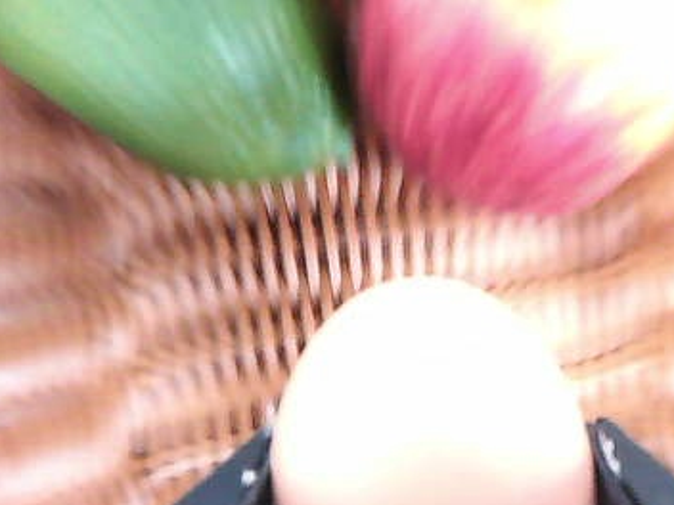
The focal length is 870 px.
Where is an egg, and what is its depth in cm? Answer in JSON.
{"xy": [433, 471], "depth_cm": 9.4}
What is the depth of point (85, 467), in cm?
19.5
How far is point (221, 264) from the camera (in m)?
0.219
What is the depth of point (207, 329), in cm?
21.8
